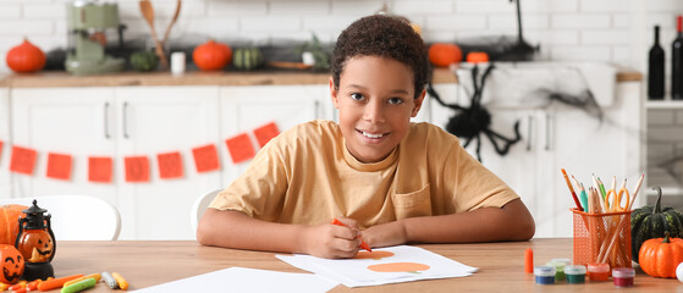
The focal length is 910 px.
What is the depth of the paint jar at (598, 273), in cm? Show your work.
Opposite edges: (586, 272), (610, 272)
True size across the view ≈ 4.1 cm
Size in the image = 610 - 586 = 24 px
Distance = focal length · true size / size in the image = 910 · 4.1 / 24 = 155.5 cm
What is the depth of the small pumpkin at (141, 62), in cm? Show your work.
Opposite edges: (128, 60), (158, 60)
True size across the view ≈ 14.4 cm
Size in the image = 158 - 128 = 30 px
Distance = focal length · true size / size in the image = 910 · 14.4 / 30 = 436.8 cm
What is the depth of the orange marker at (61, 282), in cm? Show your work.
Opposite edges: (37, 287), (83, 276)
True size across the view ≈ 8.3 cm
Size in the image = √((83 - 37)² + (287 - 276)²) = 47 px
Distance = focal length · true size / size in the image = 910 · 8.3 / 47 = 160.7 cm
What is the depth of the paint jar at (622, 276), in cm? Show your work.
Opposite edges: (612, 276), (634, 276)
True size across the view ≈ 3.8 cm
Size in the image = 634 - 612 = 22 px
Distance = focal length · true size / size in the image = 910 · 3.8 / 22 = 157.2 cm
